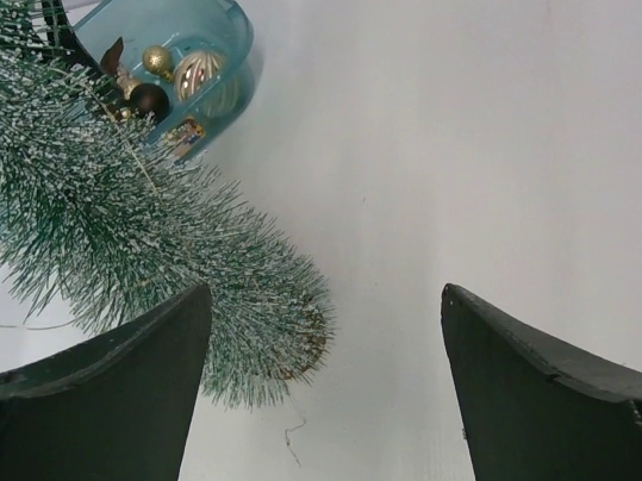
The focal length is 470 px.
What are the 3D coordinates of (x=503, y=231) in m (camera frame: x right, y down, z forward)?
(0.162, -0.008, 0.412)

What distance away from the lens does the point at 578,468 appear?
2.65 inches

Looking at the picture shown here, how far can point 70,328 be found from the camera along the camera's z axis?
523 mm

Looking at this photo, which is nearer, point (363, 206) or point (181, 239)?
point (181, 239)

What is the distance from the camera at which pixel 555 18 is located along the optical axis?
47.2cm

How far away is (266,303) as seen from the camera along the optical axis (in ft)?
1.012

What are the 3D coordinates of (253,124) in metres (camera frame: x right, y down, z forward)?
(-0.080, -0.136, 0.548)

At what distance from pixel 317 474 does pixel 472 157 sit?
319 mm

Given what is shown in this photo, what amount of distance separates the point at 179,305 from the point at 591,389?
95 millimetres

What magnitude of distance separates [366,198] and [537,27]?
0.828ft

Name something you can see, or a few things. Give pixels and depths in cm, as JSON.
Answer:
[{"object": "tree", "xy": [122, 229], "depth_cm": 22.4}]

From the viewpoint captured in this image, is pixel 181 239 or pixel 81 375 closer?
pixel 81 375

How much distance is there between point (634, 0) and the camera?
1.483 feet

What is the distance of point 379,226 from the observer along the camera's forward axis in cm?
45.1

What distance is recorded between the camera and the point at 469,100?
1.538ft

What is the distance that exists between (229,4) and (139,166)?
36.8cm

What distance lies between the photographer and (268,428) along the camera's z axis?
415mm

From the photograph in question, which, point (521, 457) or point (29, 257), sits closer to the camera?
point (521, 457)
